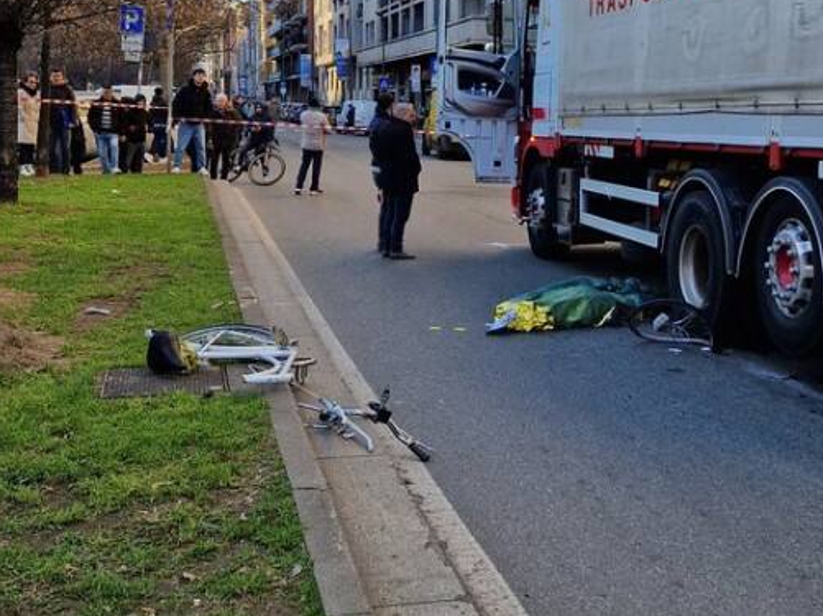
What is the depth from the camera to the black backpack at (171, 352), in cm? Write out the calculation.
Edge pixels: (145, 357), (196, 358)
Actual span across the line of sight ≈ 27.3 cm
Apparent span = √((196 − 145)² + (358 − 357)²) = 51 px
Focal length ≈ 1120 px
Distance from the camera = focal length × actual span ÷ apparent span = 1120 × 27.3 ÷ 51 = 599.5 cm
